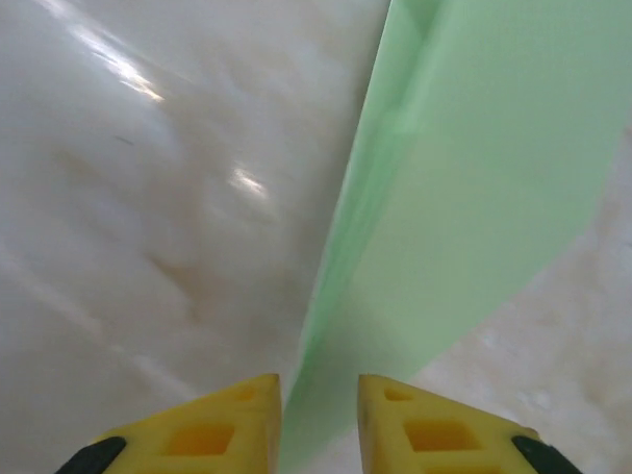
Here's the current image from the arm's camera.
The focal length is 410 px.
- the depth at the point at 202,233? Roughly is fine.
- approximately 117 millimeters
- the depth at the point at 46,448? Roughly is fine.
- approximately 115 millimeters
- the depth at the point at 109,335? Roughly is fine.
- approximately 114 millimeters
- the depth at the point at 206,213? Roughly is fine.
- approximately 116 millimeters
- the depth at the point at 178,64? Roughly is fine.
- approximately 106 millimeters
